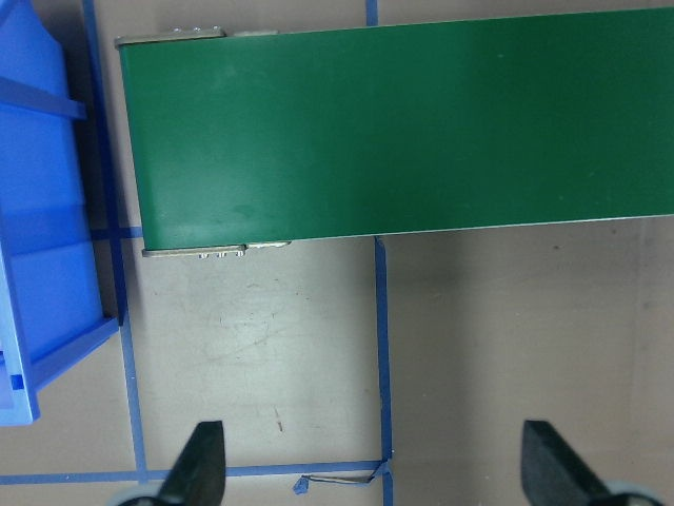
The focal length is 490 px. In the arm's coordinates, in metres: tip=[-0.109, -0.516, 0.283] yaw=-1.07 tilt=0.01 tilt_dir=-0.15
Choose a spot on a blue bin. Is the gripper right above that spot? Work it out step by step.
Blue bin: pixel (53, 322)
Going straight down, the gripper lands at: (353, 284)
Offset right in the image ≈ -0.229 m
Offset up in the image ≈ -0.009 m
Image right, in the arm's axes = (cos(yaw), sin(yaw)) = (cos(-1.07), sin(-1.07)) = (0.480, -0.877)
Image up, in the arm's axes = (-sin(yaw), cos(yaw)) = (0.877, 0.480)
Move = offset right × image right + offset up × image up = -0.229 × (0.480, -0.877) + (-0.009) × (0.877, 0.480) = (-0.118, 0.197) m
New position = tip + move = (-0.109, -0.516) + (-0.118, 0.197) = (-0.227, -0.319) m
Distance to move = √((-0.118)² + 0.197²) = 0.230 m
Lined up (within 0.02 m)? 0.230 ≥ 0.02, so no
